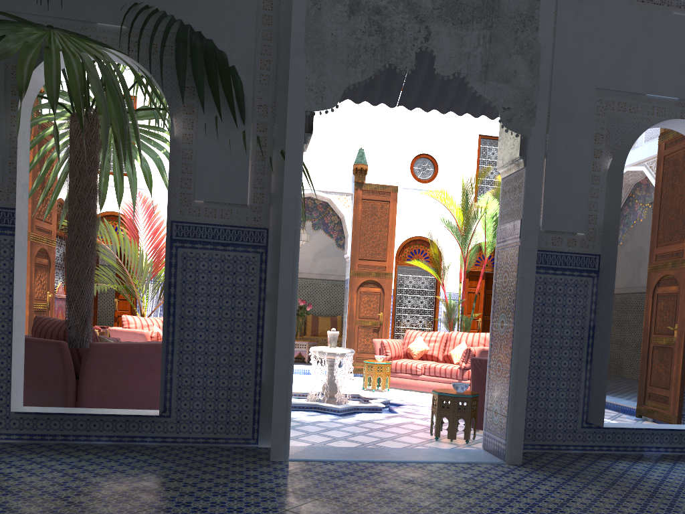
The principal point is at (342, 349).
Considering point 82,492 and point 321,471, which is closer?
point 82,492

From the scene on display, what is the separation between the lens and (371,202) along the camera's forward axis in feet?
25.0

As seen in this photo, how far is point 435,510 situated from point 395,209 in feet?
19.8

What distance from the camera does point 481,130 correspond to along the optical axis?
7851mm

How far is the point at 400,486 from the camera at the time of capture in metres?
2.42

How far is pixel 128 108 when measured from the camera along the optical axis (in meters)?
2.64

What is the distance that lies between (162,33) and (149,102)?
1.93 m

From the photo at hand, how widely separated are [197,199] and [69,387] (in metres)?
1.39

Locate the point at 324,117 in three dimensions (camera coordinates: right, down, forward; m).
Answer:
(-0.23, -2.97, 7.50)

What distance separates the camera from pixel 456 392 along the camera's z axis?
12.6 feet

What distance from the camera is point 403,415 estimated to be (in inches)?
188

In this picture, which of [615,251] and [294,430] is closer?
[615,251]

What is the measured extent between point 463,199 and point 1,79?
5.41 meters

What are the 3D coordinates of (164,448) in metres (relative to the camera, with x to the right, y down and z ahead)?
(-0.86, 0.48, 2.84)

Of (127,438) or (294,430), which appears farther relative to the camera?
(294,430)

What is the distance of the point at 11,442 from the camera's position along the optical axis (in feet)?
9.18

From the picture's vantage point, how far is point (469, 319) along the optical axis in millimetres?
7392

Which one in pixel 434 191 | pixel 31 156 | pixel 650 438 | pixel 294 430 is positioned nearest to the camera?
pixel 650 438

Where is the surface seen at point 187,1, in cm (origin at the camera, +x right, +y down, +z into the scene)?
(-74, -166, 280)

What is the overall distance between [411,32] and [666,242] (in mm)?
3395

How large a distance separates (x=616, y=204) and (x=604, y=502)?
64.4 inches

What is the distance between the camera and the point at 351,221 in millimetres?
7636

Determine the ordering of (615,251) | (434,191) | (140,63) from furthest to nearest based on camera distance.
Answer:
(434,191) → (615,251) → (140,63)
